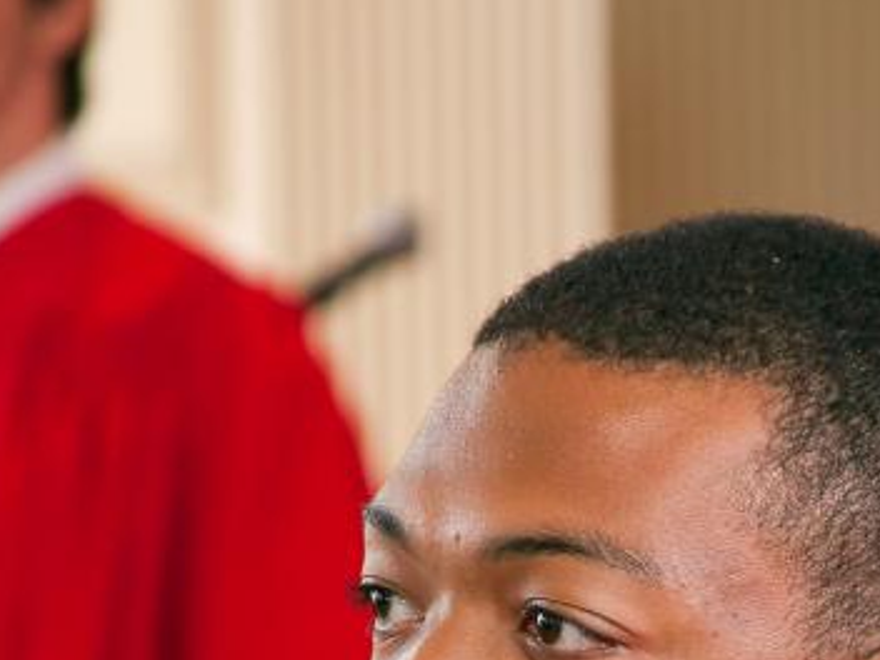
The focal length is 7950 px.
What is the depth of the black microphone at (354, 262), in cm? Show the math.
Edge pixels: (301, 312), (422, 220)
Actual size across the line of sight ~ 16.1 cm
Size in pixels = sqrt((422 - 301)**2 + (312 - 220)**2) = 152 px
Depth = focal length * actual size / size in pixels = 7950 * 16.1 / 152 = 842.1 cm
